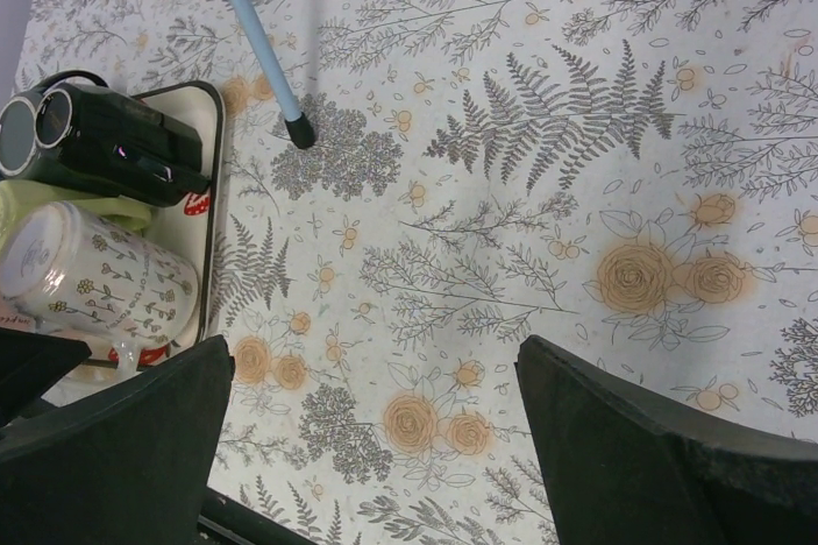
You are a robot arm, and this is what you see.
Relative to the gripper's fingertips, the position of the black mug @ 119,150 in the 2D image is higher.
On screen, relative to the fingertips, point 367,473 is lower.
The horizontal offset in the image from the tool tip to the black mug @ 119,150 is 199 millimetres to the left.
